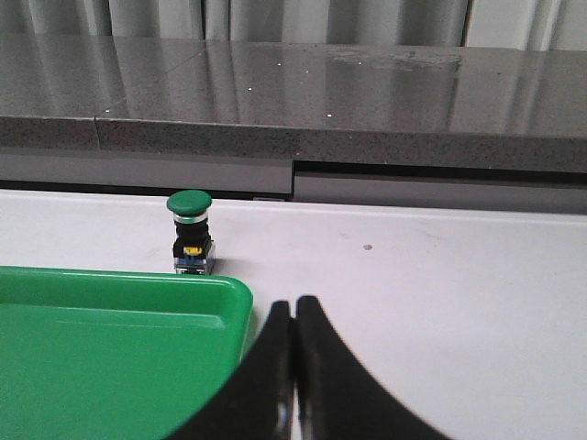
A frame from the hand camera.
The green button at [190, 202]: still ahead of the fingertips after they advance 0.5 m in the direction they face? Yes or no?
=> No.
side-to-side offset of the green button at [190, 202] from fingertips
Answer in meters. Use a full sentence.
=> The lateral shift required before the jaws line up with the green button at [190, 202] is 0.091 m to the left.
